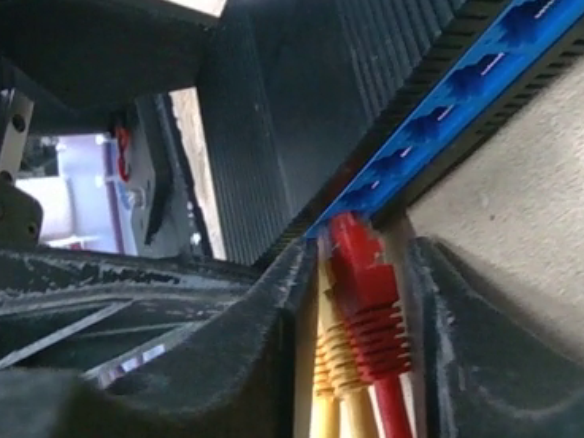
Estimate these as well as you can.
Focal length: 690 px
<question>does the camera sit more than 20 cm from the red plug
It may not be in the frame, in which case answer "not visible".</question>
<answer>No</answer>
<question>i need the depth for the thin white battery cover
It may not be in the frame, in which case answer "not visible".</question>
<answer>not visible</answer>
